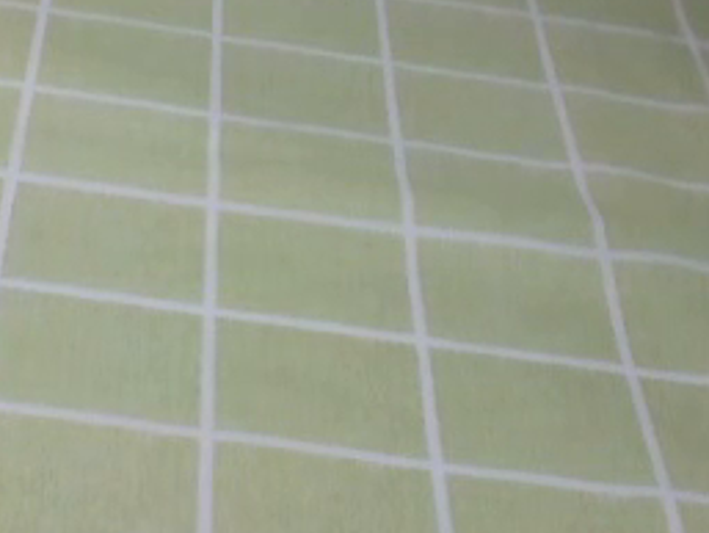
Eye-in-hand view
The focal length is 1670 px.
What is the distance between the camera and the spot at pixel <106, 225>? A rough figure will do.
40 centimeters.
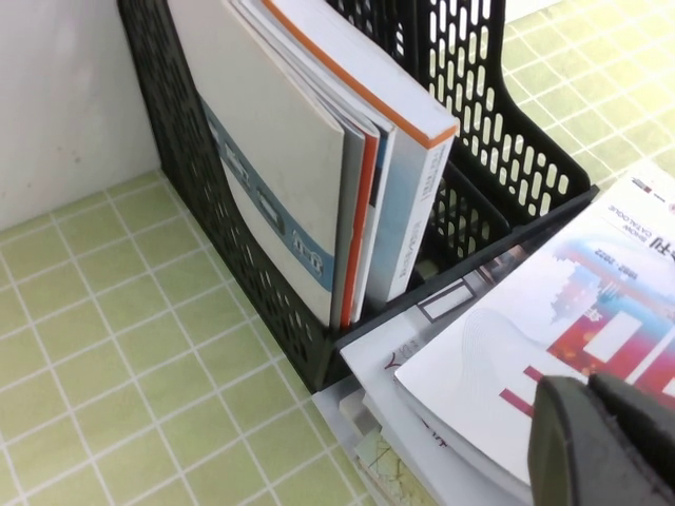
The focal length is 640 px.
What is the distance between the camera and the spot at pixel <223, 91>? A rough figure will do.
34 centimeters.
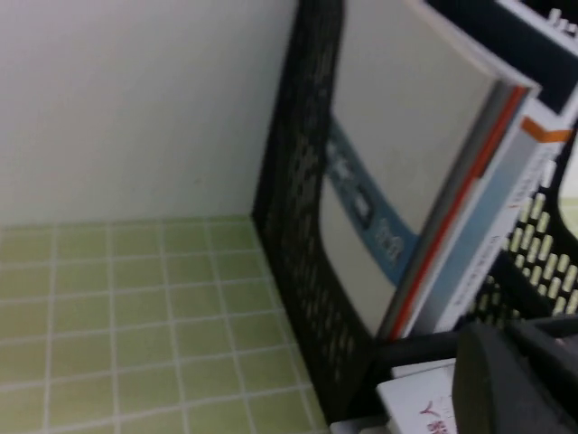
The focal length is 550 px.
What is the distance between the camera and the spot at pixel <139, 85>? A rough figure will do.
48 centimeters.
